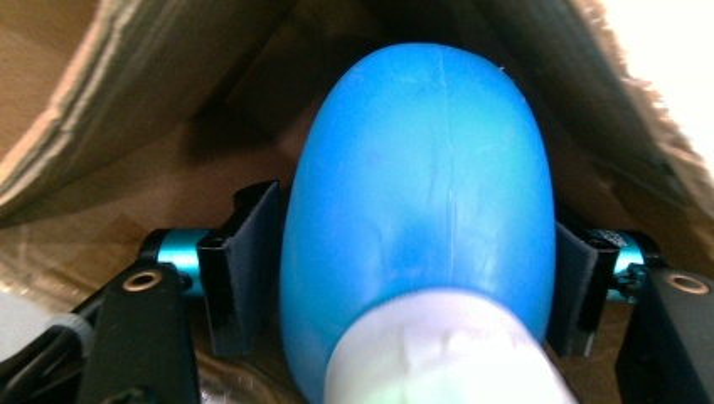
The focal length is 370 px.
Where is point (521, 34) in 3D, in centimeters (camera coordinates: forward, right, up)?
(8.2, 3.7, 3.8)

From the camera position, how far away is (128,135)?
0.322 ft

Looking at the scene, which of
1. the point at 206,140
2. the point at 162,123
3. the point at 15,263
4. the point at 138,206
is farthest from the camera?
the point at 206,140

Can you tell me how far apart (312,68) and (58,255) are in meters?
0.16

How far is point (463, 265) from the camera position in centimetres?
6.4

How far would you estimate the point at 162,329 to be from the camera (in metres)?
0.06

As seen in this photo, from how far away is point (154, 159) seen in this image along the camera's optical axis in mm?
120

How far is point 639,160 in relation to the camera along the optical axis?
0.243ft

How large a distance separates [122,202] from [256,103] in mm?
133

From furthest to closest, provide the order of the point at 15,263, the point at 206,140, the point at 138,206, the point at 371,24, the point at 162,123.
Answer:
the point at 371,24
the point at 206,140
the point at 162,123
the point at 138,206
the point at 15,263

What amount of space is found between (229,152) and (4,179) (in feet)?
0.36

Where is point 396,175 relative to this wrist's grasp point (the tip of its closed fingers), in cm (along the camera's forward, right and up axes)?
(-4.7, -0.2, 1.2)

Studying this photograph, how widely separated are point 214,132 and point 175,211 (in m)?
0.07

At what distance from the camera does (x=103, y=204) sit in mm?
91

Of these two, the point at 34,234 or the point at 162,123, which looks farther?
the point at 162,123

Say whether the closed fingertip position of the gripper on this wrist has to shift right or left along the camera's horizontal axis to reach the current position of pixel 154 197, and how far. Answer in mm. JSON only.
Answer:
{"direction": "left", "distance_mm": 70}

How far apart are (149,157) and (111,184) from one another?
0.077 ft

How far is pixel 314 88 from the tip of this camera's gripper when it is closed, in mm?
127

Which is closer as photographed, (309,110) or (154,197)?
(154,197)

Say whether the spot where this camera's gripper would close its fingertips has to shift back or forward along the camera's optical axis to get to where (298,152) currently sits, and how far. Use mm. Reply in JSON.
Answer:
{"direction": "forward", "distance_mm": 113}

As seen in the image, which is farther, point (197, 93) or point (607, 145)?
point (197, 93)

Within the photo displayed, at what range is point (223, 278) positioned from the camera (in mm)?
73

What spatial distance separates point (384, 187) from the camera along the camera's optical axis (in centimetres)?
6.7

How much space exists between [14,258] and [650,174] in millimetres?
125

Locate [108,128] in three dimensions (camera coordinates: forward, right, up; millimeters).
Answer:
(82, -56, 17)

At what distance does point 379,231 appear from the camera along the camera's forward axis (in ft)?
0.21

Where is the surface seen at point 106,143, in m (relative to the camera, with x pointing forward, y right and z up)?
(0.087, -0.060, 0.014)
